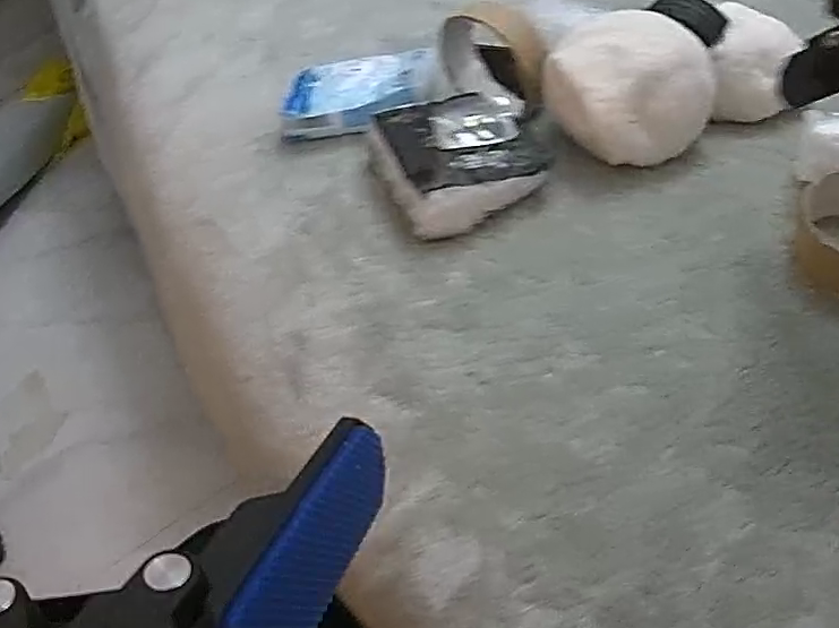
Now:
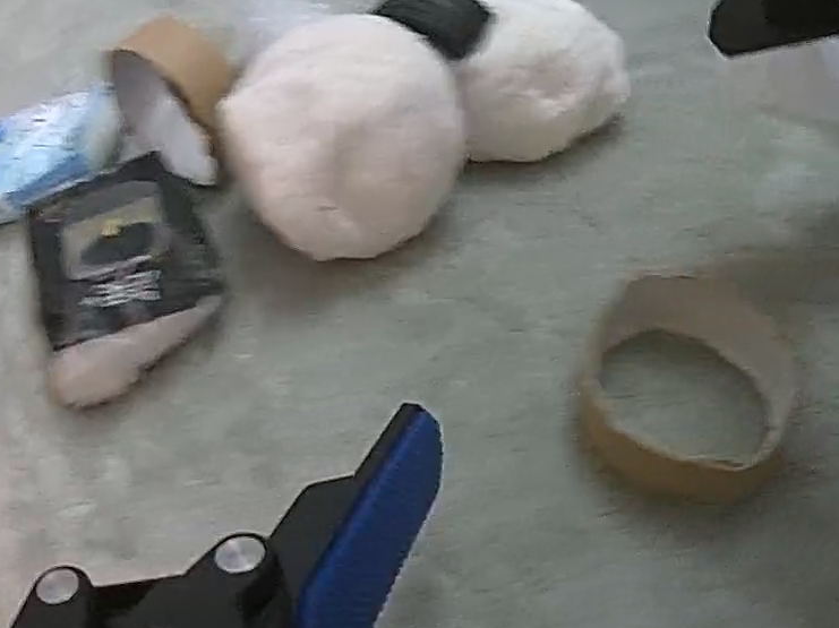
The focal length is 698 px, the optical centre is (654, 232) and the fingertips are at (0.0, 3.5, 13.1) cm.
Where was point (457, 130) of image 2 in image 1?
[712, 88]
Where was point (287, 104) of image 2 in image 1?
[604, 57]
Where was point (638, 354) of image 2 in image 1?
[831, 221]
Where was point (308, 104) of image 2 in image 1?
[619, 58]
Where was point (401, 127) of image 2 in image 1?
[682, 77]
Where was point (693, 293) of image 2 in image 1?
out of view
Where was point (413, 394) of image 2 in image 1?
[686, 240]
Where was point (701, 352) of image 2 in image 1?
out of view
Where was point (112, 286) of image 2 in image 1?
[472, 156]
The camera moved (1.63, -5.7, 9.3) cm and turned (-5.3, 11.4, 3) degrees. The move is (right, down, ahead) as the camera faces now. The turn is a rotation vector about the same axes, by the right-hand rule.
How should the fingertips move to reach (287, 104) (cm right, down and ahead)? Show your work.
Same point in image 1: (604, 57)
Lens distortion: too large to triangulate
Depth ≈ 15.0 cm
Right of the camera ≈ -8.9 cm
Down from the camera ≈ -3.1 cm
Offset = (right, down, depth) - fingertips = (-8.9, -3.1, 15.0) - (0.0, 3.5, 13.1) = (-8.9, -6.6, 1.9) cm
Between the fingers? no
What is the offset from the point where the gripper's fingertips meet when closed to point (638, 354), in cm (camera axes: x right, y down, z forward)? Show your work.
Same point in image 1: (831, 221)
Lens distortion: small
Without the rotation = (831, 221) rotated by (5.3, -11.4, -3) degrees = (687, 152)
Shift in y = 152 - 354 = -202 px
Pixels from centre = 152 - 232 = -80 px
Depth = (focal length · move down - pixels from centre · move ahead) / shift = (698 · (-5.7) - (-80) · 9.3) / (-202) = (-3978.6 - (-744)) / (-202) = -3234.6 / (-202) = 16.0 cm
Right of the camera = (x - centre x) · depth / focal length = (638 - 654) · 16.0 / 698 = -0.4 cm
Down from the camera = (y - centre y) · depth / focal length = (354 - 232) · 16.0 / 698 = 2.8 cm
Offset = (right, down, depth) - fingertips = (-0.4, 2.8, 16.0) - (0.0, 3.5, 13.1) = (-0.4, -0.7, 2.9) cm
Between the fingers? no
